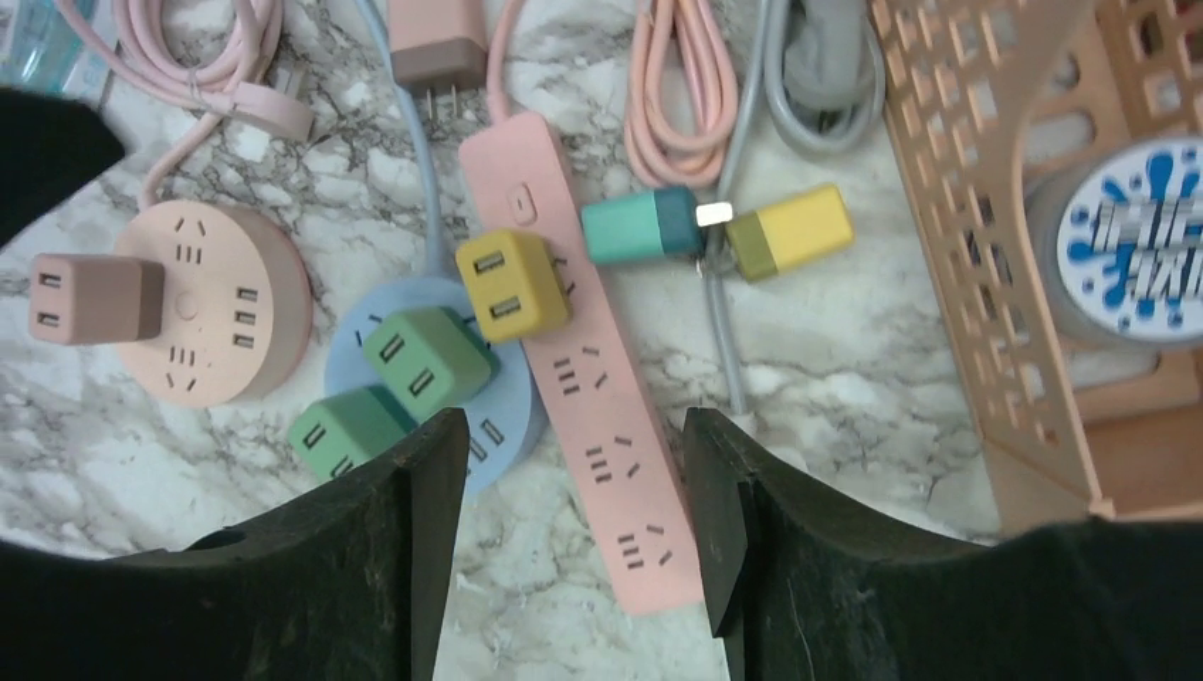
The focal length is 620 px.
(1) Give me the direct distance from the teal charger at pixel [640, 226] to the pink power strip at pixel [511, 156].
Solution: 6.9 centimetres
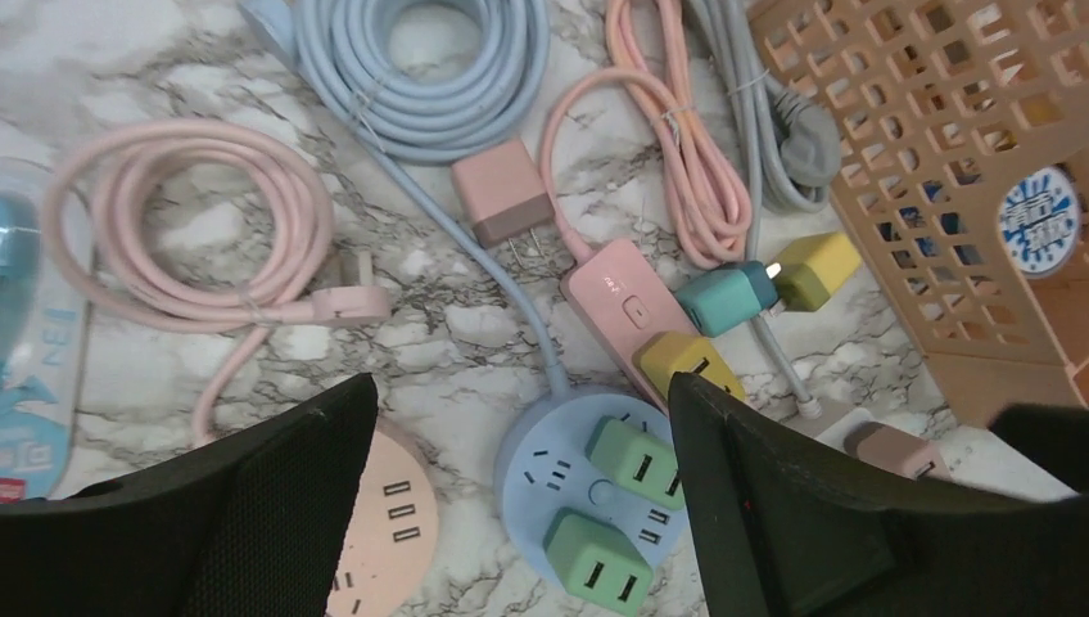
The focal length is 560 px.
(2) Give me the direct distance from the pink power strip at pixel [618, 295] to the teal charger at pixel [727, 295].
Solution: 5.9 centimetres
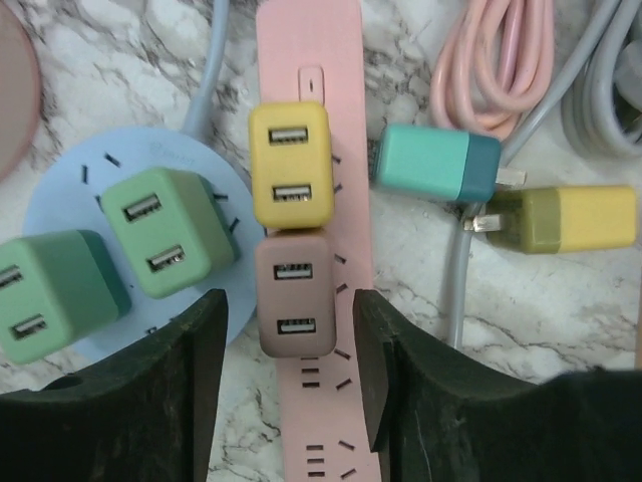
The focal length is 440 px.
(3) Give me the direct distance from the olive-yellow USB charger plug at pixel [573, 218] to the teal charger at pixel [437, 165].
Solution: 5.7 centimetres
